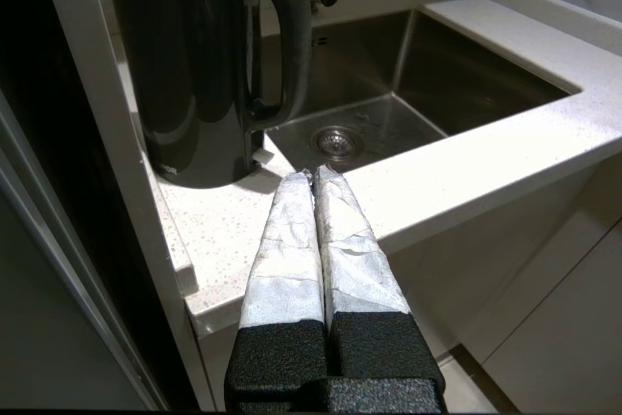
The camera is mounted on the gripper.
### After mirroring the image left-to-right, would the round sink drain sit to the right or left of the tall glossy black electric kettle?
left

### If the image is turned a quarter turn clockwise, does the tall glossy black electric kettle end up lower or higher than the round sink drain?
higher

### To make the round sink drain as far from the camera as the tall glossy black electric kettle, which way would the round sink drain need to move, toward the camera or away from the camera?
toward the camera

